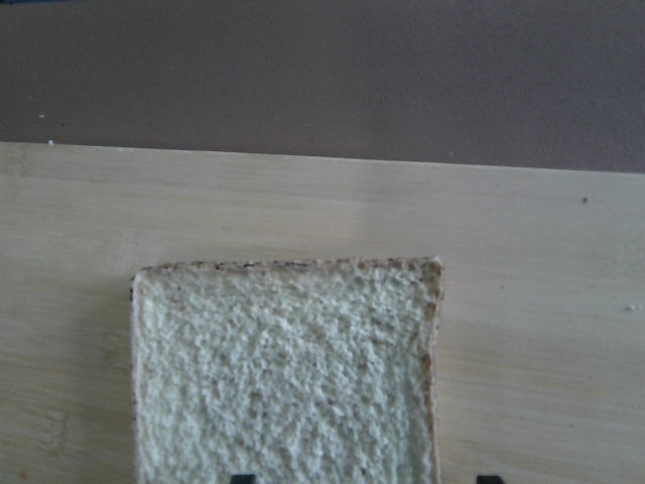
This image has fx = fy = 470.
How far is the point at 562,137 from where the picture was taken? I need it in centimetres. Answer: The point at 562,137 sits about 16.9 cm away.
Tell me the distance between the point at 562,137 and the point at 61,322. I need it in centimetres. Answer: Around 20.6 cm.
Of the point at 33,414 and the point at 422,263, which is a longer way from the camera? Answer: The point at 33,414 lies farther out.
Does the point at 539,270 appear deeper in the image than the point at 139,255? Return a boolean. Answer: False
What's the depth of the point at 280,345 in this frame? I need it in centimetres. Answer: Estimated at 16.4 cm.
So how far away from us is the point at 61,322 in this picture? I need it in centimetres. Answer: Close to 18.8 cm.
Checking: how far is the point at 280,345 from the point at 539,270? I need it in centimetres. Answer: roughly 9.0 cm
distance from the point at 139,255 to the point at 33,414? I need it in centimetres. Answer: The distance is about 7.8 cm.
